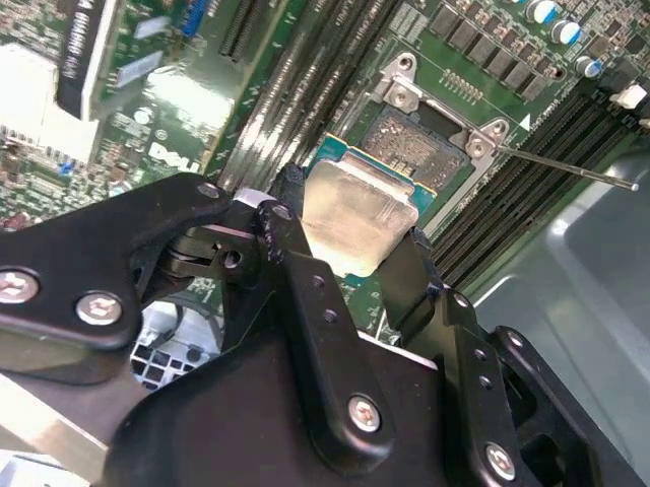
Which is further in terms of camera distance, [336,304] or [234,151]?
[234,151]

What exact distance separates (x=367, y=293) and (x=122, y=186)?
0.503 feet

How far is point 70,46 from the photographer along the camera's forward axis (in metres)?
0.11

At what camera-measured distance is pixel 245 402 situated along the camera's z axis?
2.41 inches

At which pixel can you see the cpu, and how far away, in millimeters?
(358, 210), 143 millimeters

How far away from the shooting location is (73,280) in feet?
0.20

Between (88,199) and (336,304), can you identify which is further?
(88,199)

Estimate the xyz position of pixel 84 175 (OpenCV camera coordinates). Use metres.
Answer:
(-0.125, -0.035, 0.209)

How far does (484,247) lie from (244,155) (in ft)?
0.47

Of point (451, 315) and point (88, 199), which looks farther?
point (88, 199)

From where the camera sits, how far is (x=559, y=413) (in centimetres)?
9.2

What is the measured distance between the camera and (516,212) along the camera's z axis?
0.700 feet

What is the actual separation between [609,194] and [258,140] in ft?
0.59

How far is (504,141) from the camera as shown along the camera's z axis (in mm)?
196

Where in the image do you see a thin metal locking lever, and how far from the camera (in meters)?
(569, 167), 0.151 meters

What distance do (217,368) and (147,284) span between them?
3.8 cm

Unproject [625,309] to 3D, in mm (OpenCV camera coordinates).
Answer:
(128, 29, 169)

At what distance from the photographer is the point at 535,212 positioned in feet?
0.70

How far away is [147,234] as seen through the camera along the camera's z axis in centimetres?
8.1
